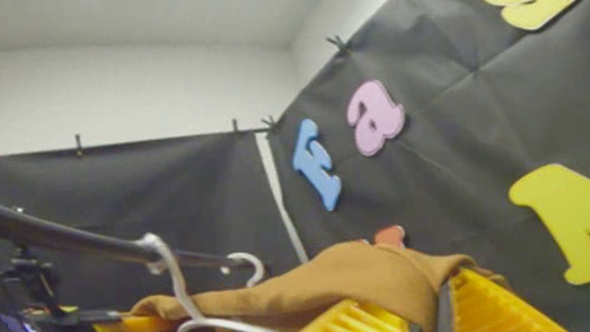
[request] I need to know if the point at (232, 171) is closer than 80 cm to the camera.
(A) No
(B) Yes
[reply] A
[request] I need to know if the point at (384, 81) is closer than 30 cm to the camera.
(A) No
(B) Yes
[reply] A
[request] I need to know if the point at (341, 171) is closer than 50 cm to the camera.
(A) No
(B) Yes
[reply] A
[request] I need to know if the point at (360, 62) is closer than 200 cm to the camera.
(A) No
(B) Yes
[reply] B
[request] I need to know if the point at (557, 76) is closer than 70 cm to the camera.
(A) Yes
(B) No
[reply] A
